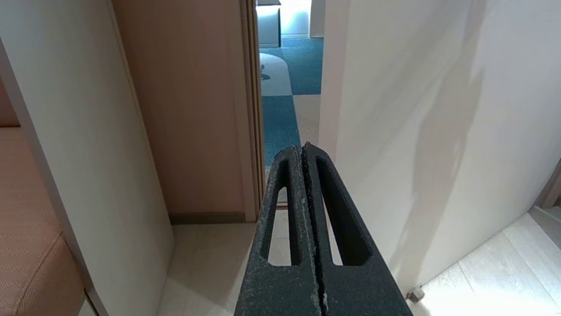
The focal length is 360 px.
Operator: Give me the depth of pixel x=229, y=257. Give it in millimeters. Leave out the unit.
Robot: 1080
Operator: Give me the depth of pixel x=44, y=144. Give it in millimeters. Leave out the unit.
Robot: 535
Operator: Give me the depth of pixel x=436, y=174. Give it in millimeters. Leave out the unit.
Robot: 697
